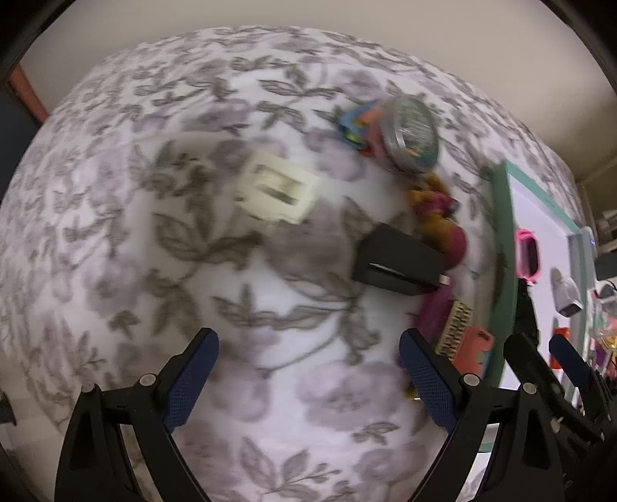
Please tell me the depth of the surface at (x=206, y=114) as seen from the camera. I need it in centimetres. about 19.3 cm
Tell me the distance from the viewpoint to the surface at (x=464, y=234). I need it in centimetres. about 14.5 cm
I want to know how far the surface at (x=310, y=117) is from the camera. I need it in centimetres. about 19.8 cm
